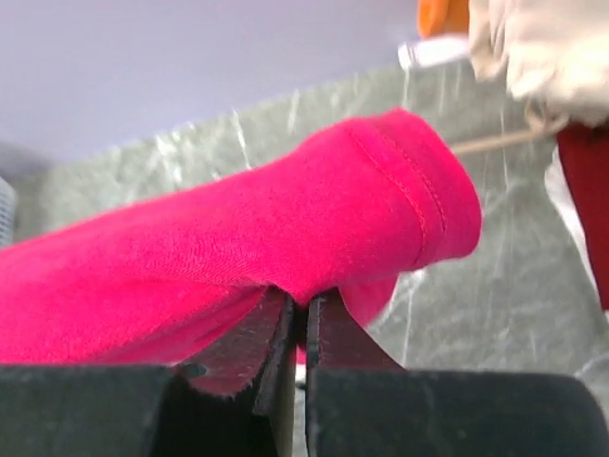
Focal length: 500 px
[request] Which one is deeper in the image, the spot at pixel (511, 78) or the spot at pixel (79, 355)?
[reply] spot at pixel (511, 78)
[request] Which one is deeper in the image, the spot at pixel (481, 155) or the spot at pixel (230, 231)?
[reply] spot at pixel (481, 155)
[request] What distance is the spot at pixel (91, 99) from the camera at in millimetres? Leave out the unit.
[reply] 636
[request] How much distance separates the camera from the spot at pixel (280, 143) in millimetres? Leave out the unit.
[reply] 636
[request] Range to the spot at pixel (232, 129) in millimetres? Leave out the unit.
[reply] 667
